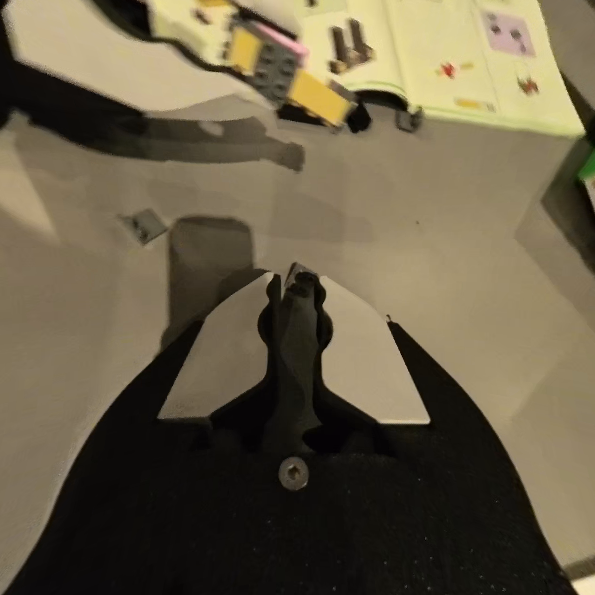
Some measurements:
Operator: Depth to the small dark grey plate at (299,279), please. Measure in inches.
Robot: ~6.4 inches
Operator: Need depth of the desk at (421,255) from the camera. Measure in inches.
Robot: ~7.5 inches
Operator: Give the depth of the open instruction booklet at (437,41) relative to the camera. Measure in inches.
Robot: ~9.3 inches
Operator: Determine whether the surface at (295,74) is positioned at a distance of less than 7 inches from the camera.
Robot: Yes
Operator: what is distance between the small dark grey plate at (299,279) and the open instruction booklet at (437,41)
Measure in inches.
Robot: ~10.6 inches
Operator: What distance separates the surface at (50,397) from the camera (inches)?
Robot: ~4.8 inches
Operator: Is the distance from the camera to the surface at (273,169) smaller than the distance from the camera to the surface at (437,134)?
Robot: Yes
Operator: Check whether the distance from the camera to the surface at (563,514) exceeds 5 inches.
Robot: Yes
